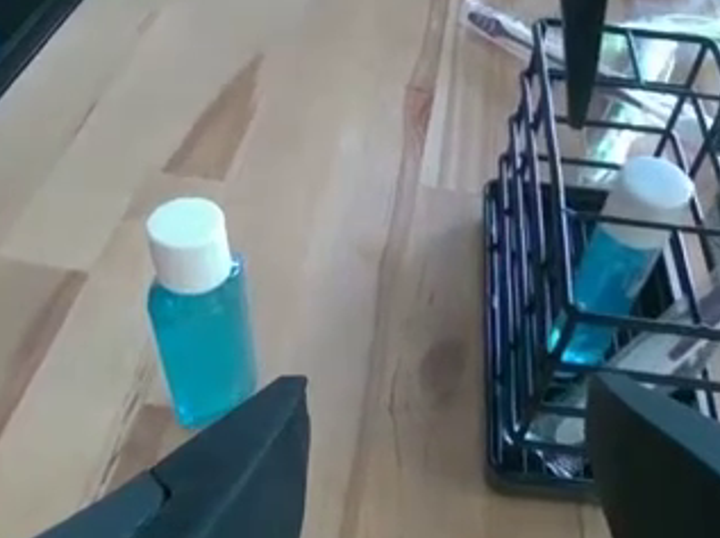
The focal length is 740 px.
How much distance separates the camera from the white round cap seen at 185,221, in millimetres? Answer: 214mm.
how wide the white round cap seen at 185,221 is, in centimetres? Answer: 2.2cm.
